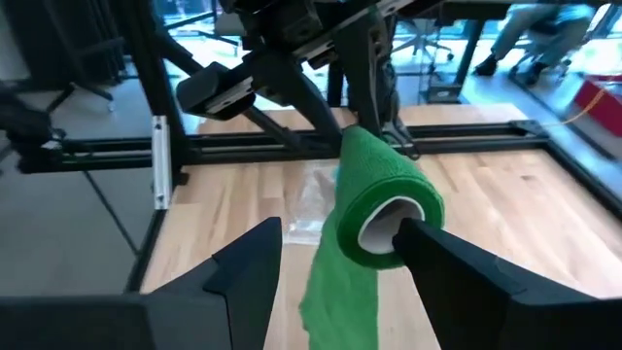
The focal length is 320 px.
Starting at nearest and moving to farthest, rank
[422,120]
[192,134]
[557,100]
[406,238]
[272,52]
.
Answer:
[406,238], [272,52], [192,134], [422,120], [557,100]

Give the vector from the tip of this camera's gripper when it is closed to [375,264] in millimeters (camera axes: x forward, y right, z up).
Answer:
(6, 11, -14)

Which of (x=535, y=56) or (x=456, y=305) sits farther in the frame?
(x=535, y=56)

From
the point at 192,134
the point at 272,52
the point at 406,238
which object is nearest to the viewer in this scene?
the point at 406,238

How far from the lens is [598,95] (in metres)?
2.17

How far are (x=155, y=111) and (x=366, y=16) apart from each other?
43.3 centimetres

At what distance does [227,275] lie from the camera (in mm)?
66

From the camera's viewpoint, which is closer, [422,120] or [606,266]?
[606,266]

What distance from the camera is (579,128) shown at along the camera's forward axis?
214.5cm

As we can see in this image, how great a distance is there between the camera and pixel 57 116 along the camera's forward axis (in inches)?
80.34

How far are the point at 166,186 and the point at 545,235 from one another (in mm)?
596

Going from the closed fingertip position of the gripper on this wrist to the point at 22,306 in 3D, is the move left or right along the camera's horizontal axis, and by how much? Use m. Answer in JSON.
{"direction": "left", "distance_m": 0.044}

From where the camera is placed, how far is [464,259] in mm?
73

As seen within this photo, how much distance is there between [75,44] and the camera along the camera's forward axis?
2061 mm

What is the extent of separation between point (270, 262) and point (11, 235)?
1.86 m

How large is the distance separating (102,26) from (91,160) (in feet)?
7.22

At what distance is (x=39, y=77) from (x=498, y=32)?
3621 mm

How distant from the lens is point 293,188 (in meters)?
0.54

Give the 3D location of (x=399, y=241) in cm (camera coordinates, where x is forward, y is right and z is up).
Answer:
(11.2, 3.0, -2.3)

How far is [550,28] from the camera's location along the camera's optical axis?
2322mm

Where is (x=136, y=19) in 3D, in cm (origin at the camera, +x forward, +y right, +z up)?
(41.5, -24.0, 20.7)

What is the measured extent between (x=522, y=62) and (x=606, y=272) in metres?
2.77

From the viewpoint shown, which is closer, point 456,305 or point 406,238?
point 456,305

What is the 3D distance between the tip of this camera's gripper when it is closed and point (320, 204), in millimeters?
406

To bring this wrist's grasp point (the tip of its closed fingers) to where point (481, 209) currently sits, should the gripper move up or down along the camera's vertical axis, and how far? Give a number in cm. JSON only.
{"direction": "down", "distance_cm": 3.6}

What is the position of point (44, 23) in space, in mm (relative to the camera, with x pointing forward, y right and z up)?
(1936, -1689, 941)

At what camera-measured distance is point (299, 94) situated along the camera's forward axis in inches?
7.23
